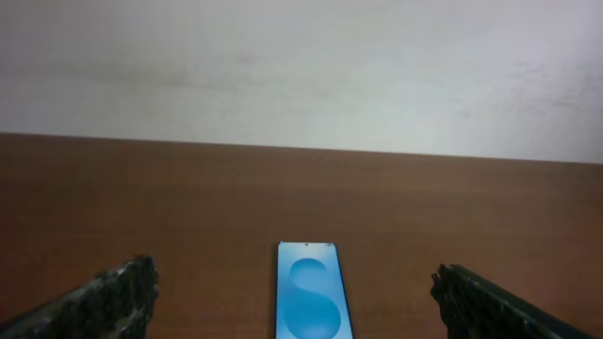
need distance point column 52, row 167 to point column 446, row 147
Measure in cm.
The distance is about 74.8 cm.
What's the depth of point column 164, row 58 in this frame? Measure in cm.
54.1 cm from the camera.
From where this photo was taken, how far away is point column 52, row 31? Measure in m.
Roughly 0.508 m.
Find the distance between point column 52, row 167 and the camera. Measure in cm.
Roughly 50.2 cm.
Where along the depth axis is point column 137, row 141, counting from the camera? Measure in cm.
Maybe 60.5 cm.
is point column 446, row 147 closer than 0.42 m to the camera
no
